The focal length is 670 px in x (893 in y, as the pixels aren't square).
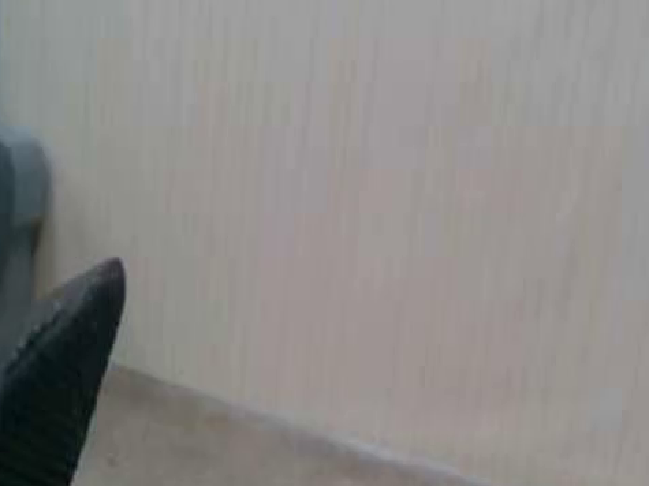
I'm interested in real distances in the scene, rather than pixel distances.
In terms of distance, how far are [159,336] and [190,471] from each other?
0.274 metres

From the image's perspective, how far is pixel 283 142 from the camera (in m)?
1.084

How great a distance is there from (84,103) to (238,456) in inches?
21.06

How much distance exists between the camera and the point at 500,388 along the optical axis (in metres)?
1.043

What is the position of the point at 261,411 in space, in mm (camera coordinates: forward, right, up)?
(1176, -111, -224)

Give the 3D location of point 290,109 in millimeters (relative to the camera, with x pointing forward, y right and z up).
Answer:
(1071, -54, 159)

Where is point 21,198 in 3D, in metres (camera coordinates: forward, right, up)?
(1.154, -0.514, 0.056)

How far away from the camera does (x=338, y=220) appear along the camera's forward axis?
42.39 inches

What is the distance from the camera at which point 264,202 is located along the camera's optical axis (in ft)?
3.641

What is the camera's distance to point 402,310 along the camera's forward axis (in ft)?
3.509

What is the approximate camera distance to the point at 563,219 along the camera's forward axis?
3.197ft

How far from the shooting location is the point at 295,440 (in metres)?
1.118

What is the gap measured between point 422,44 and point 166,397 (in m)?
0.621

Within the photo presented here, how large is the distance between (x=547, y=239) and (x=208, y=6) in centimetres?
60.1

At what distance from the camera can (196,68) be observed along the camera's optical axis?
1108 millimetres

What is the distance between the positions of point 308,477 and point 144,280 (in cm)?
40.8

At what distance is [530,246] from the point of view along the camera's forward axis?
99.5 cm

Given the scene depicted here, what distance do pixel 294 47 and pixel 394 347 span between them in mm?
395
